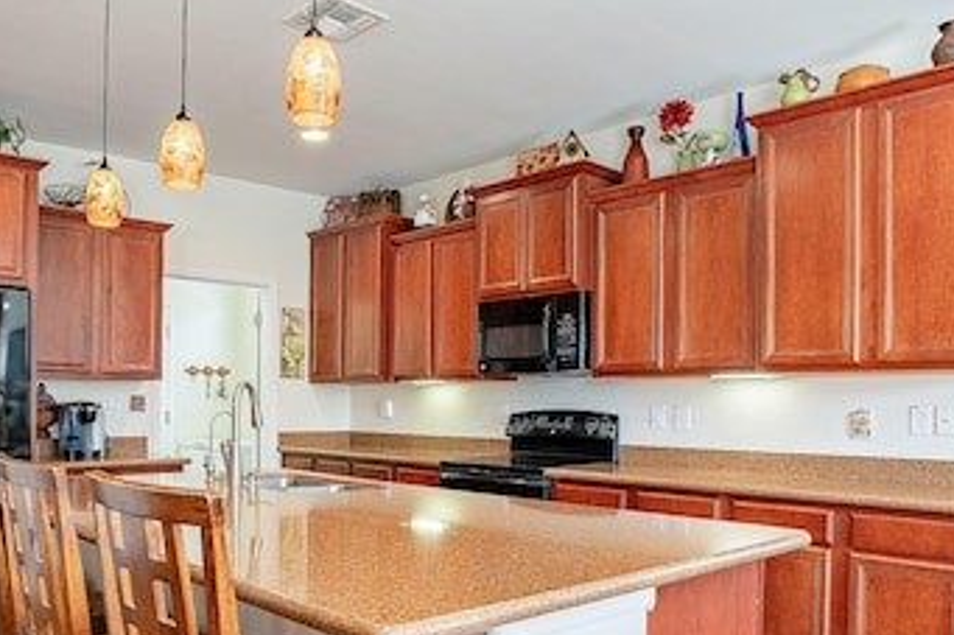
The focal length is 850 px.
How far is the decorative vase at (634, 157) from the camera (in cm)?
427.0
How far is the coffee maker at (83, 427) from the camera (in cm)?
472.3
